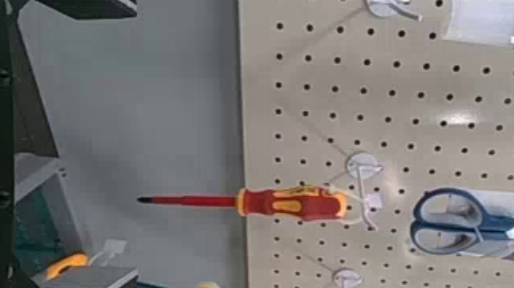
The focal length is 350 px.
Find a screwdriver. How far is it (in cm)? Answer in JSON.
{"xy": [307, 201], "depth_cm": 30.7}
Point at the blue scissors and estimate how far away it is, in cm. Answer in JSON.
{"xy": [449, 231], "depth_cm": 30.9}
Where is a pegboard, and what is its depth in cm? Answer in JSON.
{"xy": [475, 116], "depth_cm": 35.4}
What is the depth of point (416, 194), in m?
0.40
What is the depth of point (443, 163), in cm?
38.0
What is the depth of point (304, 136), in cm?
37.9
